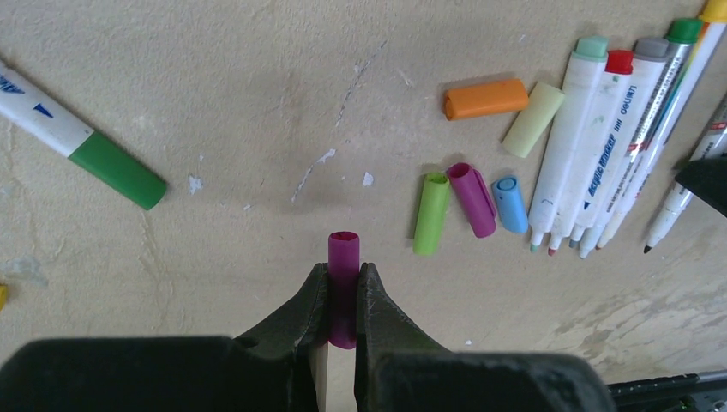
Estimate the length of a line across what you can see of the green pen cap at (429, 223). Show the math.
Real size ~ 4.2 cm
Opposite edges: (424, 255), (439, 172)
Size in pixels = sqrt((439 - 424)**2 + (255 - 172)**2) = 84 px
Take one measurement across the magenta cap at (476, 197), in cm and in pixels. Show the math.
Real size ~ 1.4 cm
Opposite edges: (461, 204), (488, 192)
Size in pixels = sqrt((488 - 461)**2 + (204 - 192)**2) = 30 px
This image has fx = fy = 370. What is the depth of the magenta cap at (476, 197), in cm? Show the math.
Distance from the camera = focal length * real size / size in pixels = 370 * 1.4 / 30 = 17.3 cm
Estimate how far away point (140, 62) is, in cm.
11.8
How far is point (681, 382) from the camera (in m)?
0.398
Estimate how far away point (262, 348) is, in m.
0.068
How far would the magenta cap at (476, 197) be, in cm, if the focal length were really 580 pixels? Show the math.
Distance from the camera = focal length * real size / size in pixels = 580 * 1.4 / 30 = 27.1 cm
